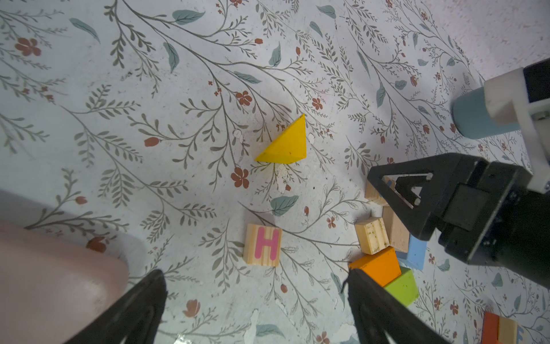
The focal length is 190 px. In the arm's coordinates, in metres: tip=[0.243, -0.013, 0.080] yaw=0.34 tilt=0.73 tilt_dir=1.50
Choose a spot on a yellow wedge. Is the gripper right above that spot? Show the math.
Yellow wedge: at (284, 145)
Spot straight below the gripper: (226, 251)
Offset right in the image ≈ 0.042 m
Offset up in the image ≈ 0.084 m
Image right, in the arm's axes = (cos(yaw), sin(yaw)) = (cos(0.34), sin(0.34)) = (0.943, 0.333)
Image up, in the arm's axes = (-sin(yaw), cos(yaw)) = (-0.333, 0.943)
Move = offset right × image right + offset up × image up = 0.042 × (0.943, 0.333) + 0.084 × (-0.333, 0.943) = (0.012, 0.093) m
New position = tip + move = (0.243, -0.013) + (0.012, 0.093) = (0.255, 0.080) m
Length of the move = √(0.012² + 0.093²) = 0.094 m
Lined up (within 0.02 m)? 0.094 ≥ 0.02, so no
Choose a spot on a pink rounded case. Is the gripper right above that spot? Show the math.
Pink rounded case: at (50, 277)
Spot straight below the gripper: (226, 251)
Offset right in the image ≈ -0.101 m
Offset up in the image ≈ -0.001 m
Image right, in the arm's axes = (cos(yaw), sin(yaw)) = (cos(0.34), sin(0.34)) = (0.943, 0.333)
Image up, in the arm's axes = (-sin(yaw), cos(yaw)) = (-0.333, 0.943)
Move = offset right × image right + offset up × image up = -0.101 × (0.943, 0.333) + (-0.001) × (-0.333, 0.943) = (-0.095, -0.035) m
New position = tip + move = (0.243, -0.013) + (-0.095, -0.035) = (0.148, -0.048) m
Length of the move = √((-0.095)² + (-0.035)²) = 0.101 m
Lined up (within 0.02 m)? 0.101 ≥ 0.02, so no
